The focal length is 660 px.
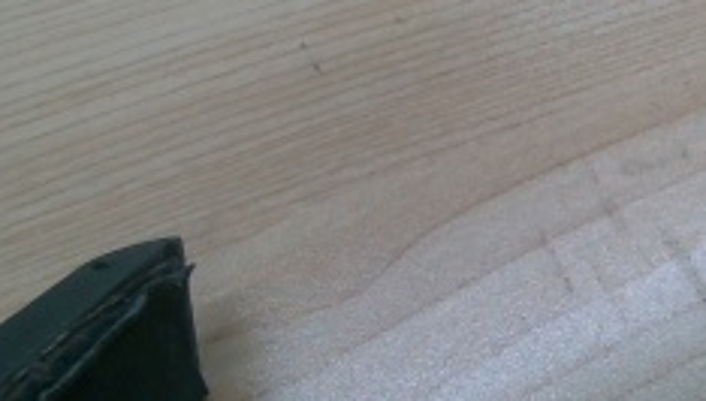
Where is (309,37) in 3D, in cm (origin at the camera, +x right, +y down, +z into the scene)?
(-0.8, -3.1, 12.9)

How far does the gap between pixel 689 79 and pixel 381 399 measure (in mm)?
79

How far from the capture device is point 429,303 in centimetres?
10.1

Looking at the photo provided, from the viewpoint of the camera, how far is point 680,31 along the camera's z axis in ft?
0.391

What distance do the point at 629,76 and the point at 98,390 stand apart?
9.9 centimetres

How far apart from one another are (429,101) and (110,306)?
0.068m

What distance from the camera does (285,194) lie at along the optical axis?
0.372ft

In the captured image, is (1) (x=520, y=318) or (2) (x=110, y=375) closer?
(2) (x=110, y=375)

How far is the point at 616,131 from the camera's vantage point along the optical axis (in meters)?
0.110

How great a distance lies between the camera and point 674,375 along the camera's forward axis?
0.090 meters

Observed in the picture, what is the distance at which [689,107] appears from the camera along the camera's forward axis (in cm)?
11.1

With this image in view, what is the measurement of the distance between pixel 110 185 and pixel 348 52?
0.048 meters

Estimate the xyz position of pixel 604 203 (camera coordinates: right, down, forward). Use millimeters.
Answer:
(42, 0, 104)

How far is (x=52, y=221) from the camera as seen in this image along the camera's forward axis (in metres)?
0.117

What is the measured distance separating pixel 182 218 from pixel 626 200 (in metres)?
0.074

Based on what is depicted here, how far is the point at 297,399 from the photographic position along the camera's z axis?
3.81 inches

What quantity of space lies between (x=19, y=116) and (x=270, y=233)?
0.054 meters

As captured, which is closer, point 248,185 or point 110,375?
point 110,375

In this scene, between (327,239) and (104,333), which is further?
(327,239)

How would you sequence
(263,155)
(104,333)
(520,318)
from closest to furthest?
(104,333) < (520,318) < (263,155)

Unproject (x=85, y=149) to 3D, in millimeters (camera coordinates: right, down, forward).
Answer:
(-46, -9, 123)

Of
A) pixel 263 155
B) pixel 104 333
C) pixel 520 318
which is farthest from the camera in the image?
pixel 263 155

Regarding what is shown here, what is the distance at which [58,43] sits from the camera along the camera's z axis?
0.448ft
